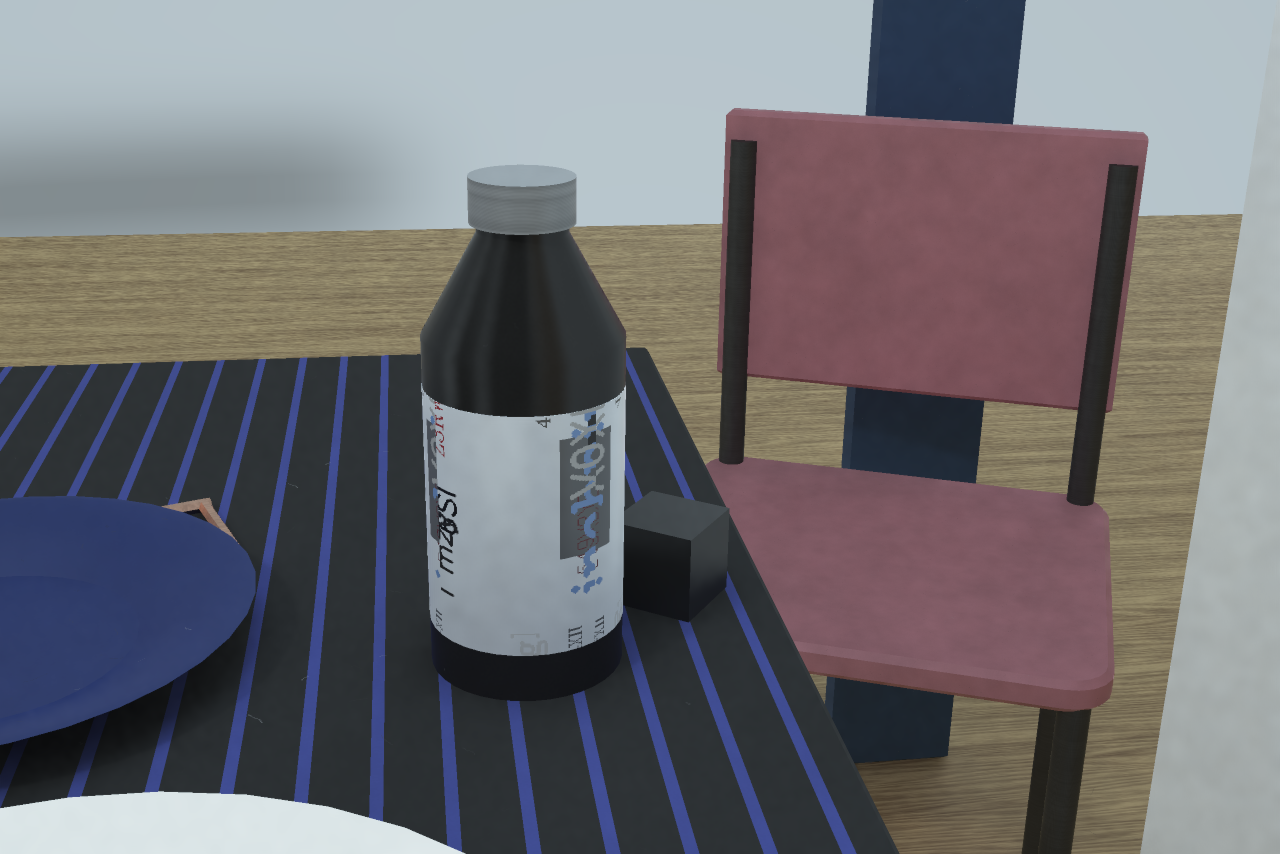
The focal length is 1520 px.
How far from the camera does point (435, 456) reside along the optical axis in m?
0.427

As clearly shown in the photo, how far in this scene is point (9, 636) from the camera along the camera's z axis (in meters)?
0.464

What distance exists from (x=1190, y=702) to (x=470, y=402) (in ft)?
1.979

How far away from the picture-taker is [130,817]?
357 mm

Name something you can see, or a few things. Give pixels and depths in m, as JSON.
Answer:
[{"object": "block", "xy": [674, 555], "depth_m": 0.482}]

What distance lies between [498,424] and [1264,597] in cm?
52.9

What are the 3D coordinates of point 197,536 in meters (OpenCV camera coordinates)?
(-0.147, 0.036, 0.506)

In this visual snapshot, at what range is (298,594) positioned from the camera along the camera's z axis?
502 mm

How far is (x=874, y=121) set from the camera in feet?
5.058

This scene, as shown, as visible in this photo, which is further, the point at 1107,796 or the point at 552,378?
the point at 1107,796

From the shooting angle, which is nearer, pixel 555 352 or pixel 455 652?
pixel 555 352

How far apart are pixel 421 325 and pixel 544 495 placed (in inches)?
132.16

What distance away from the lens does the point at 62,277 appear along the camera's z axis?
4080 mm

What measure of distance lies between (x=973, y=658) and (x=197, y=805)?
3.347ft

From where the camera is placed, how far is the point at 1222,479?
0.823m

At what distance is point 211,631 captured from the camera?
0.445 m

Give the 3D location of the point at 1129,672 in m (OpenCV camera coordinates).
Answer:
(0.708, 0.355, 2.196)

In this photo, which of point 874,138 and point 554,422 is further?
point 874,138
